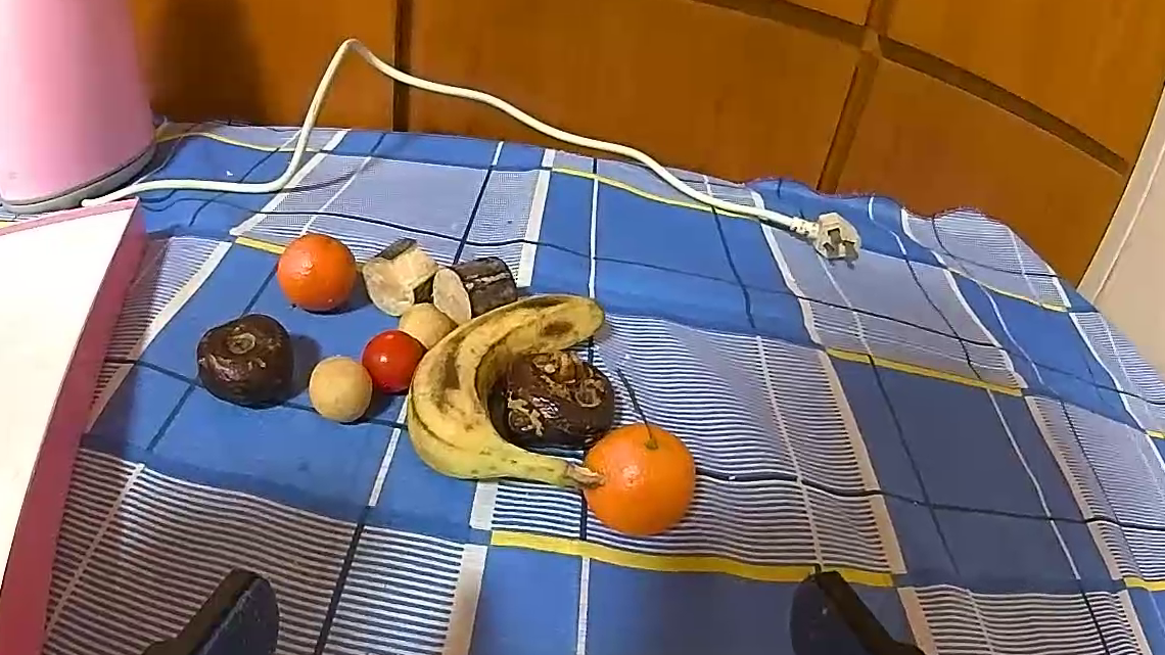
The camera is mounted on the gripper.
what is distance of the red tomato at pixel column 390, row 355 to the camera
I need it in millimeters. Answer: 253 millimeters.
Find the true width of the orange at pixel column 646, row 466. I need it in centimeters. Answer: 3.3 centimeters.
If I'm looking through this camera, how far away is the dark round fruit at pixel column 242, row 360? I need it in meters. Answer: 0.233 meters.
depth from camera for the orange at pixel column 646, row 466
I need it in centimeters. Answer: 21.2 centimeters.
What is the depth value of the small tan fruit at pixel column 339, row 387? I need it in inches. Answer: 9.3 inches.
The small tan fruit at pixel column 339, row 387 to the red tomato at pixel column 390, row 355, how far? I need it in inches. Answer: 1.1 inches.
